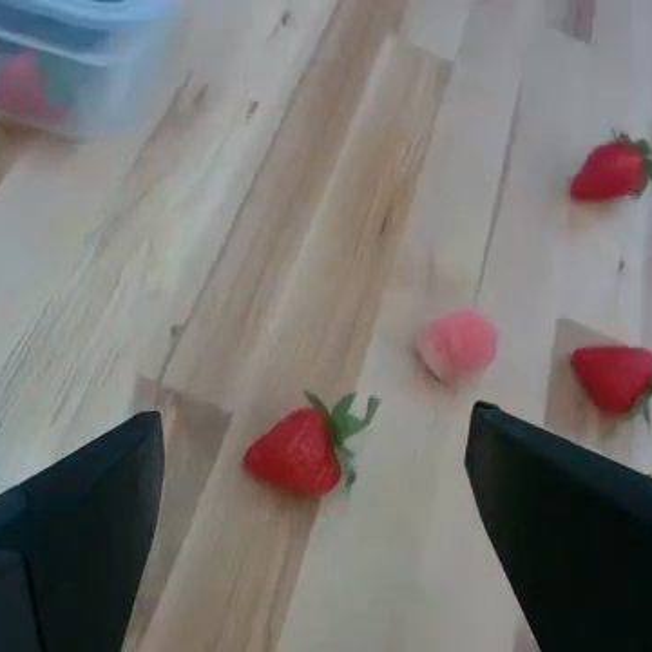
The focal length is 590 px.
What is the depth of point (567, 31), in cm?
39.8
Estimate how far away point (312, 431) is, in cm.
21.0
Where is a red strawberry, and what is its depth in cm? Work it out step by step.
Pixel: (297, 459)
Opposite edges: (292, 489), (320, 403)
Apparent size = √((320 - 292)² + (489 - 403)²) = 90 px
Actual size ≈ 3.3 cm
Depth = focal length × actual size / apparent size = 590 × 3.3 / 90 = 21.6 cm
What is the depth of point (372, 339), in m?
0.262
